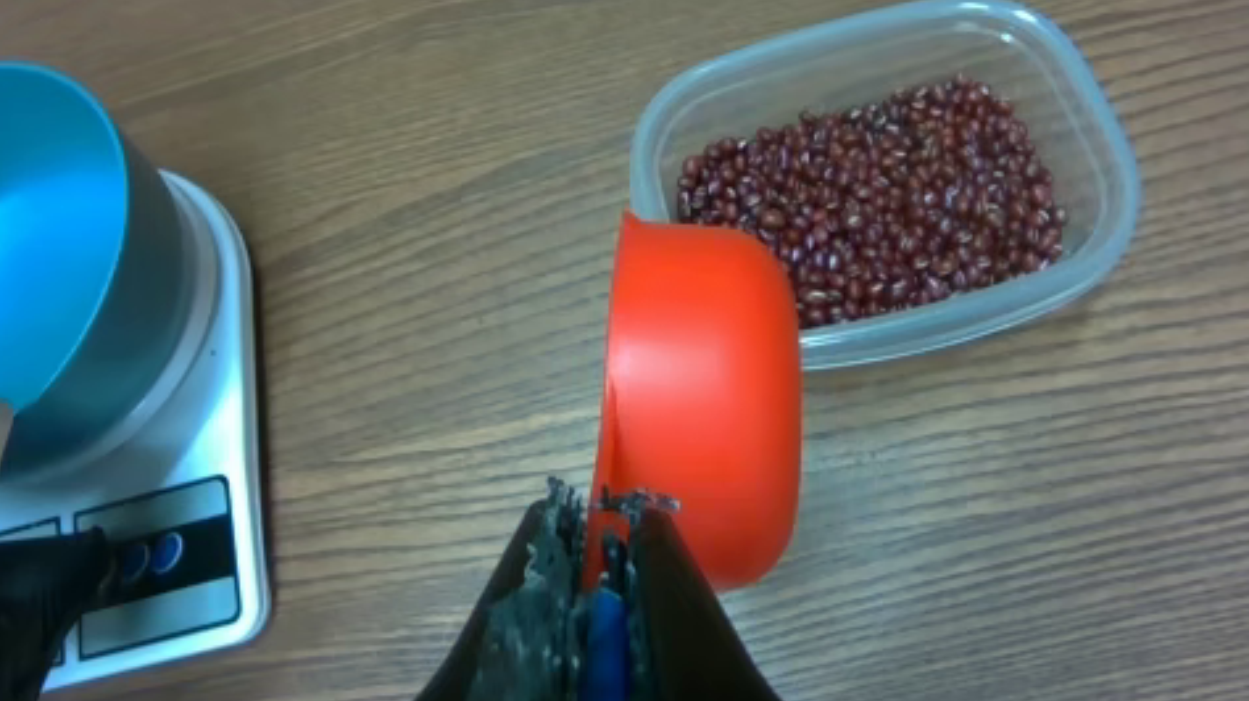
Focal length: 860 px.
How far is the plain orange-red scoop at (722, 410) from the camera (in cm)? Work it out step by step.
Real size ≈ 2.9 cm
Endpoints: (602, 398), (802, 418)
Size in the image = √((802 − 602)² + (418 − 398)²) = 201 px
Distance = focal length × real size / size in the image = 860 × 2.9 / 201 = 12.4 cm
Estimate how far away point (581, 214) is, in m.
0.379
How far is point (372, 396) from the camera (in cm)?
36.3
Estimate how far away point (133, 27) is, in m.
0.473
